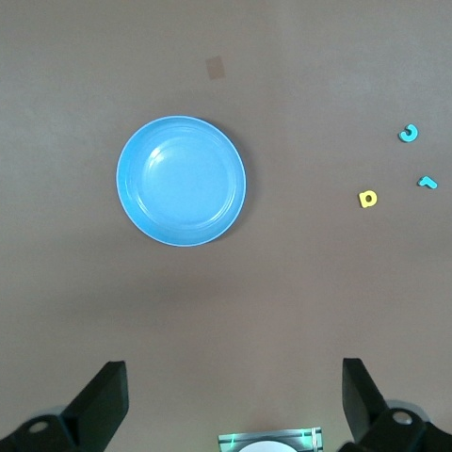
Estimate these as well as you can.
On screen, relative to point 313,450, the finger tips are higher.
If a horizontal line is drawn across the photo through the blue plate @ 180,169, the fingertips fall below it.
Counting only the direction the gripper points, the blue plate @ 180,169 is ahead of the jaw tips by 41.5 cm.
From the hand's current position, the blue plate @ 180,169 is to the left.
